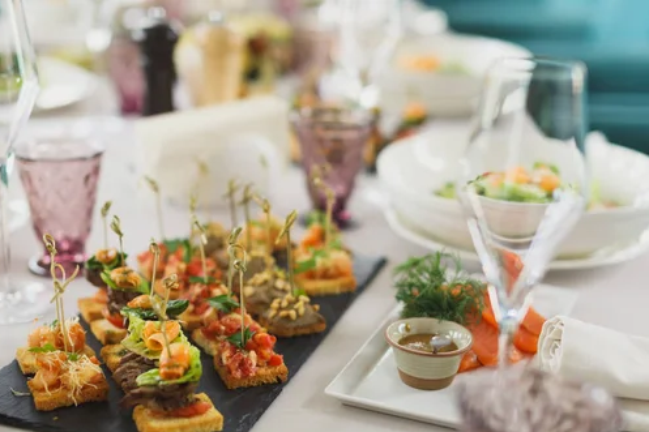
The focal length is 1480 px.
Query: Please determine how far apart the white plate near (554, 265) and the folded napkin near (214, 146) are. Roughly is fine.
Result: 13 in
Query: What's the overall length of the pink water glass near (60, 196)? Roughly is fine.
Result: 4 in
Query: What depth does the camera see the white rectangular platter near (401, 398) at? Roughly is fine.
Result: 38 in
